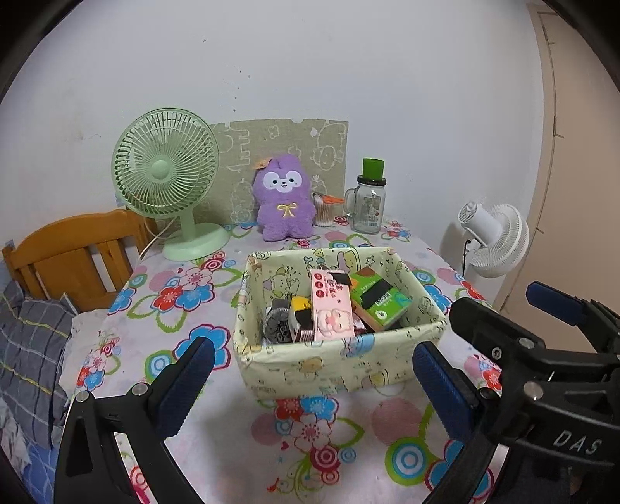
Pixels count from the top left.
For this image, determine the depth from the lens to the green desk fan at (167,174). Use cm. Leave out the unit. 33.1
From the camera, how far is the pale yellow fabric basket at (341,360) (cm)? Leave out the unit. 19.1
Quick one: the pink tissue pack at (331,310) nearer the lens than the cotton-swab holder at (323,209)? yes
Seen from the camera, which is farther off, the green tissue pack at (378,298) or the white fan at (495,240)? white fan
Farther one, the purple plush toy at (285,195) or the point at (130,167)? purple plush toy at (285,195)
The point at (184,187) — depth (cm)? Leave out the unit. 36.5
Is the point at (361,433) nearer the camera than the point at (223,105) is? yes
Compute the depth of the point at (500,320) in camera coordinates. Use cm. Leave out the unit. 7.3
